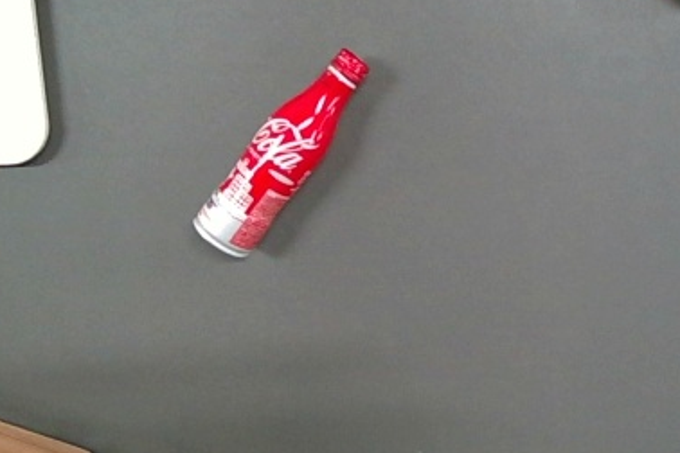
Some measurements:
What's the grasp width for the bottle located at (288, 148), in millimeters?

51 mm

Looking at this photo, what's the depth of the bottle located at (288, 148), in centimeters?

53.9 cm

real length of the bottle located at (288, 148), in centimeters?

18.9 cm

